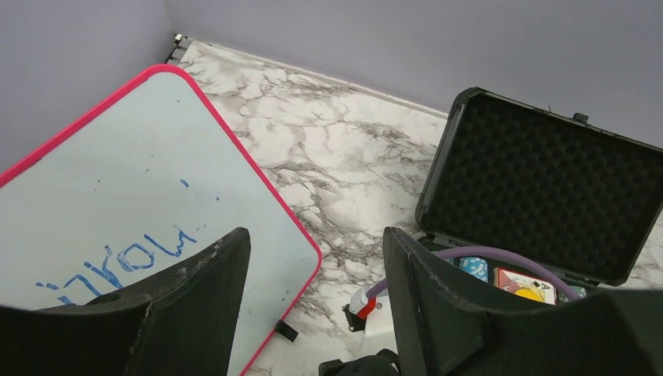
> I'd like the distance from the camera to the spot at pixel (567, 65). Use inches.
21.1 in
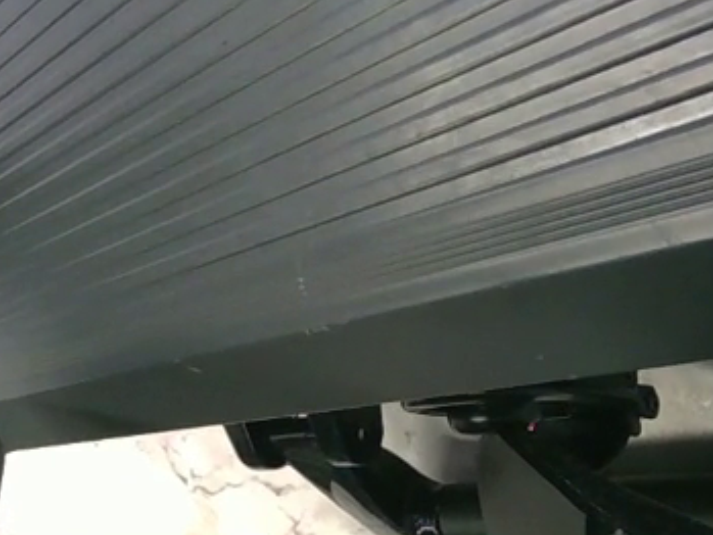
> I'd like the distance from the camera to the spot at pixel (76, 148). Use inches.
5.4 in
